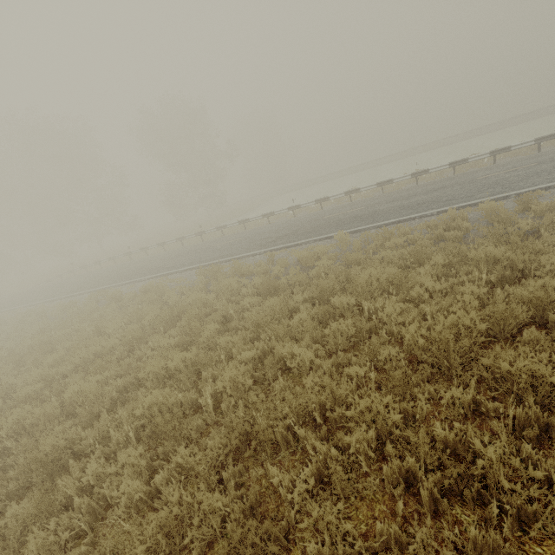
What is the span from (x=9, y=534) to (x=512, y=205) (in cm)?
1370

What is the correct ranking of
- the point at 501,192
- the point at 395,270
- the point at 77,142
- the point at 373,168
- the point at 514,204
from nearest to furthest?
the point at 395,270 → the point at 514,204 → the point at 501,192 → the point at 77,142 → the point at 373,168

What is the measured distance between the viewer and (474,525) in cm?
253

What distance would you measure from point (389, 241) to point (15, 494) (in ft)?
33.2

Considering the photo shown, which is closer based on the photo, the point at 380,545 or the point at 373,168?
the point at 380,545

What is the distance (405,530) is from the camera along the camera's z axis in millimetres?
2658

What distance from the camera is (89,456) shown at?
4.79 metres

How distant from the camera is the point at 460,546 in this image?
7.92 ft

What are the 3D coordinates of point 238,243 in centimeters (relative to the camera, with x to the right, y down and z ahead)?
(-234, -203, 1645)

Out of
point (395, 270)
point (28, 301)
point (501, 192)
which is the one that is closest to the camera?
point (395, 270)

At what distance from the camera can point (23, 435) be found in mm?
5574

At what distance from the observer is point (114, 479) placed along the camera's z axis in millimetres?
3820

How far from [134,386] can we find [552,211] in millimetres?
11769

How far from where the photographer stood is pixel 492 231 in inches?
283

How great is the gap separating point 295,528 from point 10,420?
5988mm

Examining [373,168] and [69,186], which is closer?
[69,186]

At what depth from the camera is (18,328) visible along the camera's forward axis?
1324 cm

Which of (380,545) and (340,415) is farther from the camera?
(340,415)

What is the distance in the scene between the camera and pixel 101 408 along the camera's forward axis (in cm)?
547

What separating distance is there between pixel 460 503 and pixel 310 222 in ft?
45.6

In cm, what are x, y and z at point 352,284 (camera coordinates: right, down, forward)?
(177, 17, 655)

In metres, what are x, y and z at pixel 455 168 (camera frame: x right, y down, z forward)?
(11.44, -6.99, 17.81)
